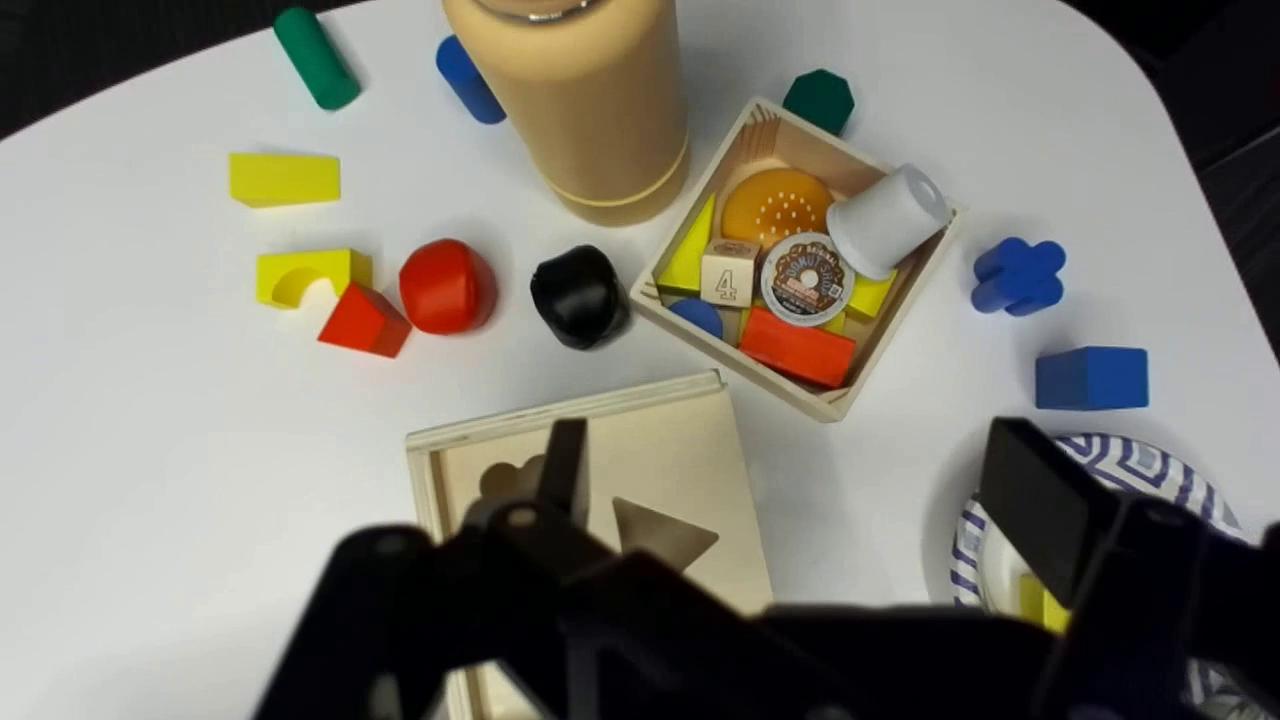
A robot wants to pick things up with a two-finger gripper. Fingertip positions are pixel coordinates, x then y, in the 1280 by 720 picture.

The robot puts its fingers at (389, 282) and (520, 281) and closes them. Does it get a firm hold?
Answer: Yes

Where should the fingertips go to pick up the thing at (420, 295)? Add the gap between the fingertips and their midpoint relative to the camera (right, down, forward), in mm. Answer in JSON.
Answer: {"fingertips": [[424, 348], [485, 238]], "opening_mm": 79, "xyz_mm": [-120, -44, 459]}

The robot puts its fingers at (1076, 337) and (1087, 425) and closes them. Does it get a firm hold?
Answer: Yes

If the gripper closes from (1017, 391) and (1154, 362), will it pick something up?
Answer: Yes

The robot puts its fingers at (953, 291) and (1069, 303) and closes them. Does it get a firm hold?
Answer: Yes

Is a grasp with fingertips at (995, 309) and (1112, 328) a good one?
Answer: No

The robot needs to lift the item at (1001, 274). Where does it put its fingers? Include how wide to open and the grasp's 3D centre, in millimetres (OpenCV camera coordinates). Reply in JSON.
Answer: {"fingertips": [[957, 271], [1068, 290]], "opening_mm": 63, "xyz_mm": [216, -49, 433]}

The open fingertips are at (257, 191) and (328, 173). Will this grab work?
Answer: No

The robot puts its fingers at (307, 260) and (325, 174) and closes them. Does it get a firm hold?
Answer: No

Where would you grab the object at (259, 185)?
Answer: [[282, 147], [285, 220]]

